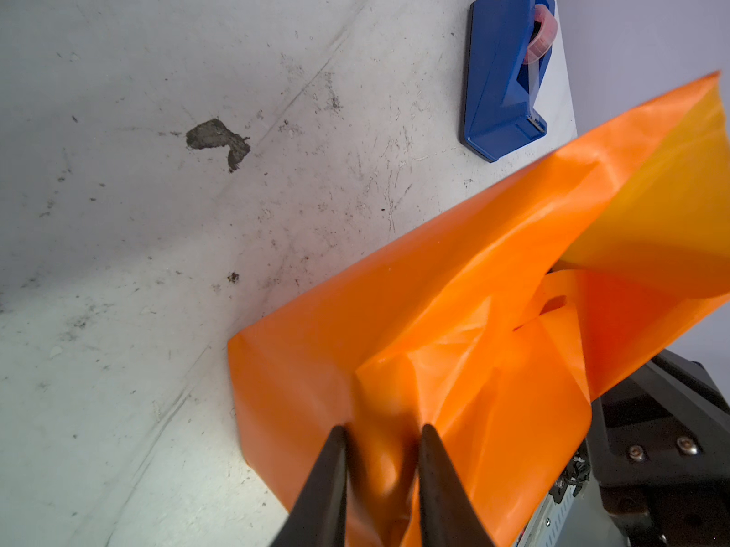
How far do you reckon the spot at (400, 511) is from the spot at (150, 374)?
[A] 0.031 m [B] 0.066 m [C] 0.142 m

C

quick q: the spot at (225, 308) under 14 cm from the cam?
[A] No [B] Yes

A

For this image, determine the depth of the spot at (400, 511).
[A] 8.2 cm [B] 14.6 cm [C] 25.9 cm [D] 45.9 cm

A

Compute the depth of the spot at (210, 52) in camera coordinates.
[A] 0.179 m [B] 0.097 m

A

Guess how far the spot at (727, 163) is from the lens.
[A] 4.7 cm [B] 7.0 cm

B

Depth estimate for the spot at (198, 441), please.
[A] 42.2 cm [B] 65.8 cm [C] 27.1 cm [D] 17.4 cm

D

